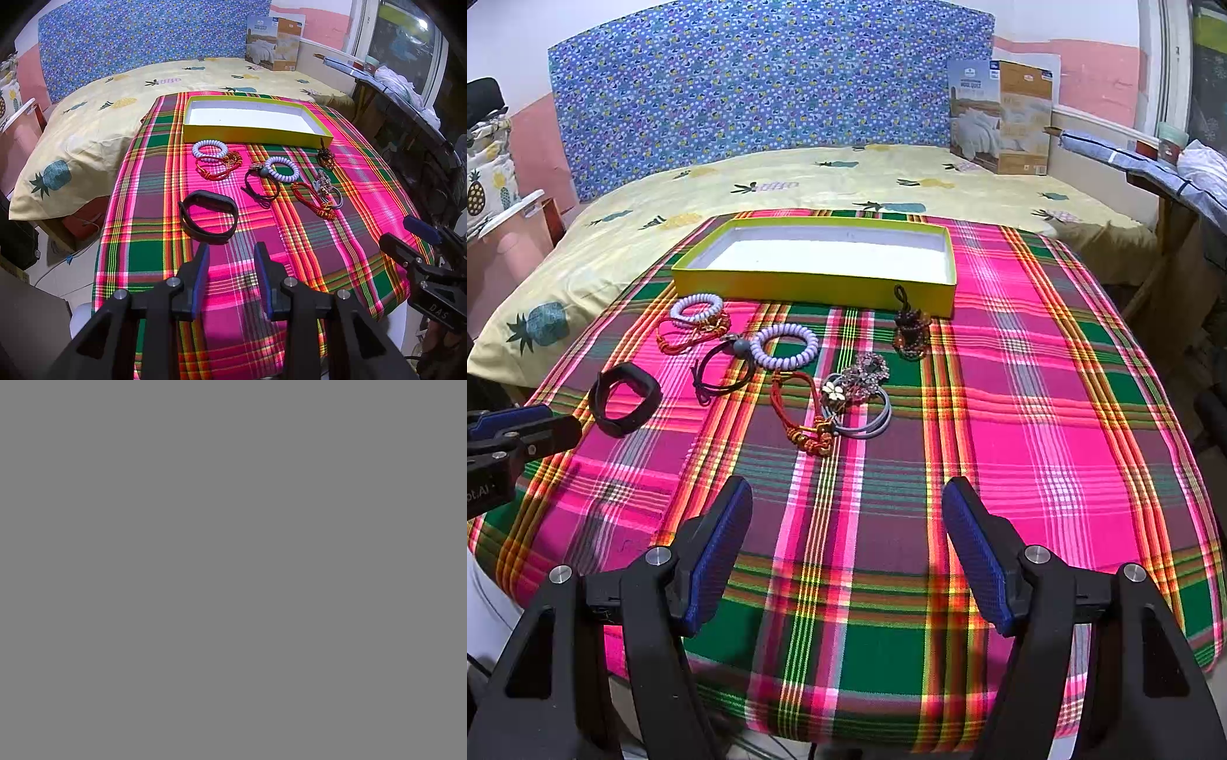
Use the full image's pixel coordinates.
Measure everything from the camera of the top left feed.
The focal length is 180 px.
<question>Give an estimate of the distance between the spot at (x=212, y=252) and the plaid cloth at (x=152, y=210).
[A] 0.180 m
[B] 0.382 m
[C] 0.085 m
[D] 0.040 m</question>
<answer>C</answer>
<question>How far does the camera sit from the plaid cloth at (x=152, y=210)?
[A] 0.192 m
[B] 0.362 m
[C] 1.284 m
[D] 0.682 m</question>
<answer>A</answer>
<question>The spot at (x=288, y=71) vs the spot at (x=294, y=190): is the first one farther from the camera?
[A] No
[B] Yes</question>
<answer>B</answer>
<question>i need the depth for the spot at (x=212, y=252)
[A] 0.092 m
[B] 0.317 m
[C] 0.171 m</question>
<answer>C</answer>
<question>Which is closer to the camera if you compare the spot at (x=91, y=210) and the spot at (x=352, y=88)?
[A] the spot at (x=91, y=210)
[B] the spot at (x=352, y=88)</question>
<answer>A</answer>
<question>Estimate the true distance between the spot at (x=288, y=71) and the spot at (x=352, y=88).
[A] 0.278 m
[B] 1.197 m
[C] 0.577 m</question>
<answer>C</answer>
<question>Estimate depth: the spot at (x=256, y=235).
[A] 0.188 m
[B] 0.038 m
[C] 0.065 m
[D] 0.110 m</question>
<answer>A</answer>
